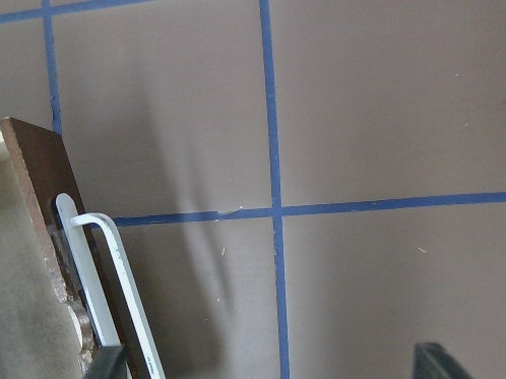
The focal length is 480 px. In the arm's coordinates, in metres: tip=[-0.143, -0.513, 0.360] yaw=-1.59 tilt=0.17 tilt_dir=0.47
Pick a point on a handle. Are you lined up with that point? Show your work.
Handle: at (74, 223)
Going straight down, the gripper lands at: (280, 260)
Error right in the picture ≈ -0.157 m
Error up in the picture ≈ 0.044 m
Picture right, in the arm's axes = (cos(yaw), sin(yaw)) = (cos(-1.59), sin(-1.59)) = (-0.019, -1.000)
Picture up, in the arm's axes = (-sin(yaw), cos(yaw)) = (1.000, -0.019)
Move = error right · picture right + error up · picture up = -0.157 · (-0.019, -1.000) + 0.044 · (1.000, -0.019) = (0.047, 0.156) m
Goal = tip + move = (-0.143, -0.513) + (0.047, 0.156) = (-0.096, -0.357) m
Distance to move = √(0.047² + 0.156²) = 0.163 m
Lined up (within 0.02 m)? 0.163 ≥ 0.02, so no
